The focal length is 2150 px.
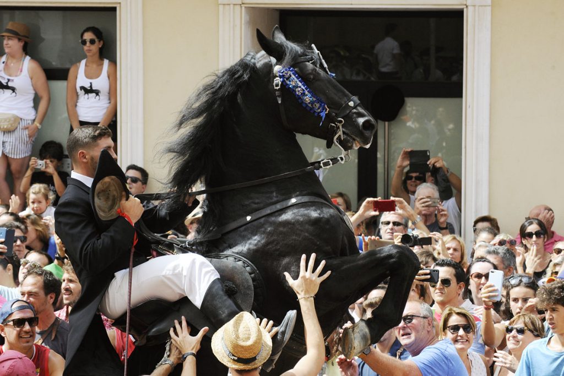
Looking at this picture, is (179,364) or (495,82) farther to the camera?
(495,82)

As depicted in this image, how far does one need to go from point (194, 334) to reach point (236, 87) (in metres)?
1.79

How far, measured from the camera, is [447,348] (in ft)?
47.4

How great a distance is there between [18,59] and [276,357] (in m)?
15.6

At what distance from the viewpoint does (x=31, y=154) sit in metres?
27.6

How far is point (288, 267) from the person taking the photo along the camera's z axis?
42.6ft

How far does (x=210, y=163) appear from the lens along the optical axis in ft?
44.4

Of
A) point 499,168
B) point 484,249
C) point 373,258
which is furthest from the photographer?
point 499,168

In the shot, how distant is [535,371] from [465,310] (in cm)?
126

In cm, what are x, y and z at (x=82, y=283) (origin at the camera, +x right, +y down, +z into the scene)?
(-116, 56, 1252)

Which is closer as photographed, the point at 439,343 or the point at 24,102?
the point at 439,343

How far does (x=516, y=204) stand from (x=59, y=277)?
820 cm

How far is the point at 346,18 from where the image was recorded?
28781 millimetres

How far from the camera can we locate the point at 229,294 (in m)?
12.5

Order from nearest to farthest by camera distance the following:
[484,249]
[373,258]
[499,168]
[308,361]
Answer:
[308,361], [373,258], [484,249], [499,168]

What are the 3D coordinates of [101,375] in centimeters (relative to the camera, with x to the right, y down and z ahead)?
(-104, 108, 1237)

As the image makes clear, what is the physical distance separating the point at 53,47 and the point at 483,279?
11524 millimetres

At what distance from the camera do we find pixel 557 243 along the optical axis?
21.4 metres

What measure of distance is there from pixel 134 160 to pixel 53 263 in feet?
22.4

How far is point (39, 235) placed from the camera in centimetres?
2192

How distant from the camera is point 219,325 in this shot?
1200 centimetres

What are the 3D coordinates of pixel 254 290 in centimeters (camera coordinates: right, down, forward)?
(-17, 61, 1276)

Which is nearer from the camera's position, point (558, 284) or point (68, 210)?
point (68, 210)
